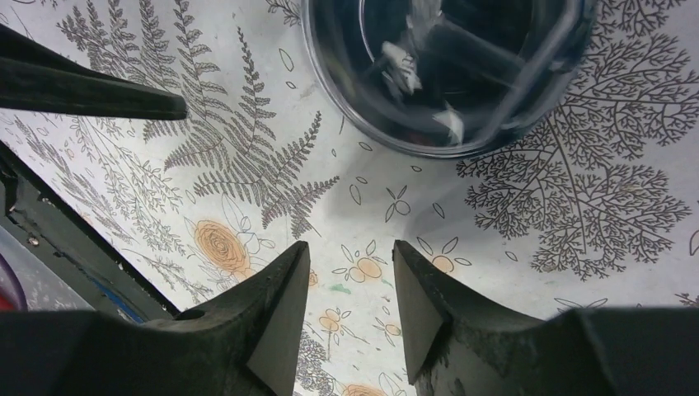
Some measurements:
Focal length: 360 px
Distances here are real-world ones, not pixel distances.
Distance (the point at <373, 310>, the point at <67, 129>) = 21.6 cm.
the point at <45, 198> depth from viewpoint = 28.4 cm.
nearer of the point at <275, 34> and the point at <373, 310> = The point at <275, 34>.
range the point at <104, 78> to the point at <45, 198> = 27.8 cm.
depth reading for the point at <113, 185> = 23.1 cm.
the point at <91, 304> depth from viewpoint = 36.0 cm.
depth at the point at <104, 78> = 8.2 cm.
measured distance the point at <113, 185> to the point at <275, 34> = 17.1 cm.
